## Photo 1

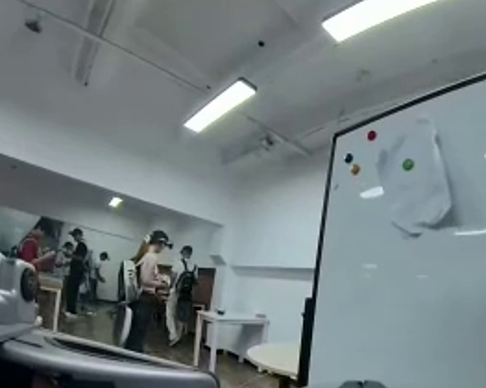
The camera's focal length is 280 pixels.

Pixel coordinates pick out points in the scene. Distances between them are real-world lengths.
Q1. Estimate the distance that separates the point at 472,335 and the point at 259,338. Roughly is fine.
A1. 3.9 meters

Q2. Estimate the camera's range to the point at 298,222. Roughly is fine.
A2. 3.7 meters

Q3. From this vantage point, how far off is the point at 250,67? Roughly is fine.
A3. 3.1 meters

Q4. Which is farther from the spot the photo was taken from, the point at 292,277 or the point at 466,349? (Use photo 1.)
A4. the point at 292,277

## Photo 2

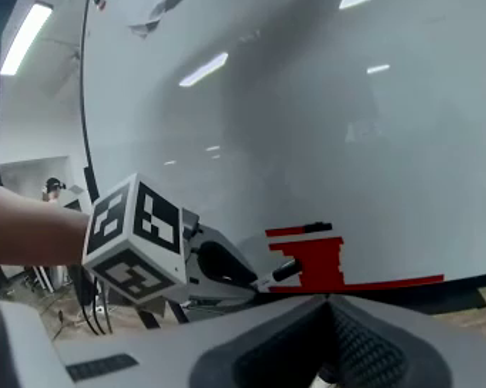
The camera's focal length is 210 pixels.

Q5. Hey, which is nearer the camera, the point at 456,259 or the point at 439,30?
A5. the point at 439,30

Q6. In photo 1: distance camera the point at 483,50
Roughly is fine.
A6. 1.7 meters

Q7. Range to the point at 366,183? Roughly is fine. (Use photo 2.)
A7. 0.2 meters

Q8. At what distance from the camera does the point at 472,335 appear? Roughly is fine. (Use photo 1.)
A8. 0.3 meters

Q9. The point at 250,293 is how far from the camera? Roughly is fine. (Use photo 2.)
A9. 0.3 meters

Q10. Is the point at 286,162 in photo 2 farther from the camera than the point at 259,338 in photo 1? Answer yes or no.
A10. no

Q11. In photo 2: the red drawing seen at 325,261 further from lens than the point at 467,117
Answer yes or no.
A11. yes

